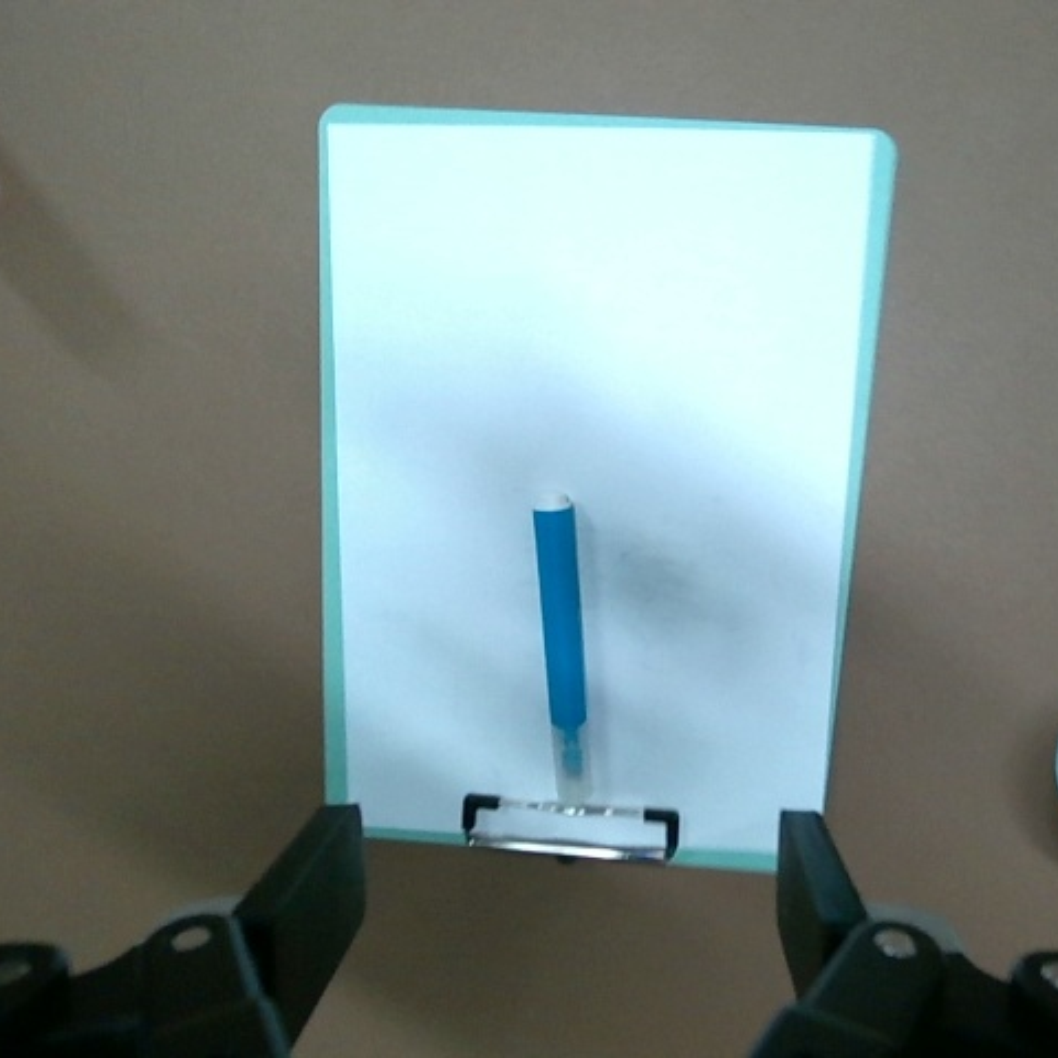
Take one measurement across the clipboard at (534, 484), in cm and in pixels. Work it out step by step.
Actual size ~ 22.3 cm
Endpoints: (321, 473), (859, 502)
Size in the image = sqrt((859 - 321)**2 + (502 - 473)**2) = 539 px
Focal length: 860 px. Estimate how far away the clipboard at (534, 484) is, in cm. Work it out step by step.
Depth = focal length * actual size / size in the image = 860 * 22.3 / 539 = 35.6 cm
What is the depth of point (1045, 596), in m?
0.35
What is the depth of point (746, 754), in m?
0.37
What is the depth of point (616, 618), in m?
0.36
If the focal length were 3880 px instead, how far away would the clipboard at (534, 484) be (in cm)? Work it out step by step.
Depth = focal length * actual size / size in the image = 3880 * 22.3 / 539 = 160.5 cm
